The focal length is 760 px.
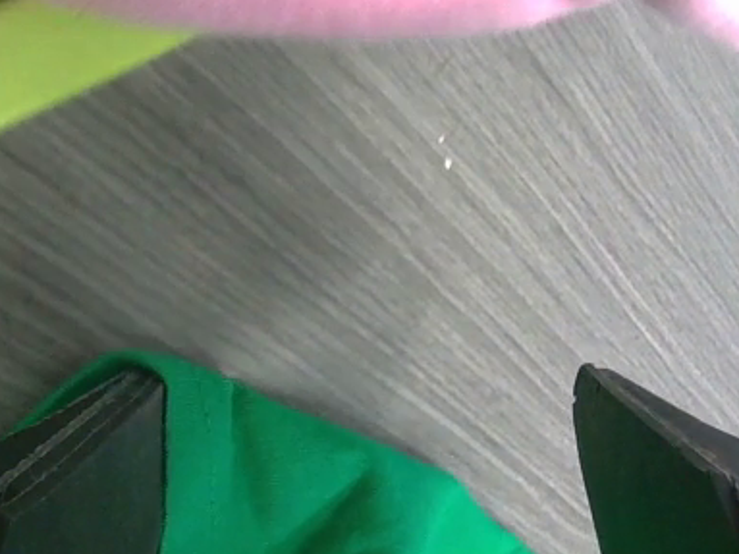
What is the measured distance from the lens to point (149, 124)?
0.483 ft

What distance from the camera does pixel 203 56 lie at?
0.498 ft

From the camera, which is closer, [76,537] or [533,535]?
[76,537]

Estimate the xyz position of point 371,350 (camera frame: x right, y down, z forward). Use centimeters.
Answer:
(0.1, 1.8, 18.6)

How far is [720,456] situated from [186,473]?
0.351ft

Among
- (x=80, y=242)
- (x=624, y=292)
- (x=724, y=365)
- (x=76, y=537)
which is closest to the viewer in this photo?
(x=76, y=537)

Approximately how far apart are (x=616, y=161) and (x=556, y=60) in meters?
0.04

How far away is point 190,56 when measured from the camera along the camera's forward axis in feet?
0.49

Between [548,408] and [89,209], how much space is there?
0.15 metres

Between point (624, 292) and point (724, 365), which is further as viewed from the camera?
point (724, 365)

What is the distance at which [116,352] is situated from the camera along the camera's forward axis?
0.488 ft

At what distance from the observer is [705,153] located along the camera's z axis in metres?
0.26

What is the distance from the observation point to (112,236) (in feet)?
0.48

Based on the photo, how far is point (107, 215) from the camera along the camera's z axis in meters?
0.14

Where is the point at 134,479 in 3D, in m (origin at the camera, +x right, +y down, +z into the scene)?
(-0.037, 0.032, 0.120)

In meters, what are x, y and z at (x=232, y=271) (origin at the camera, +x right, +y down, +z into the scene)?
(-0.029, -0.001, 0.161)

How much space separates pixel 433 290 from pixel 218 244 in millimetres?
61

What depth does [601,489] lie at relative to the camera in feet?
0.42

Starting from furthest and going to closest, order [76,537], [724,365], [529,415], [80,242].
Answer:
[724,365], [529,415], [80,242], [76,537]

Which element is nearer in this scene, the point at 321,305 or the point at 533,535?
the point at 321,305

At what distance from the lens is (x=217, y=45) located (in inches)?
6.02

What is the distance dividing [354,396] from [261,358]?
0.092 feet

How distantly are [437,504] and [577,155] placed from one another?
107 mm
